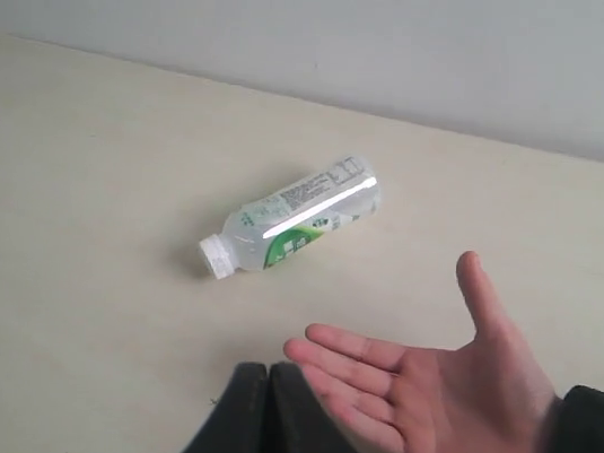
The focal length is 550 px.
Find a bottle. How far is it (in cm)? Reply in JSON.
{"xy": [270, 228], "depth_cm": 49.2}
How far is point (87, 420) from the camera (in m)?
0.47
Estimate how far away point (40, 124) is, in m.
0.73
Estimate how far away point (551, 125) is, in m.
0.57
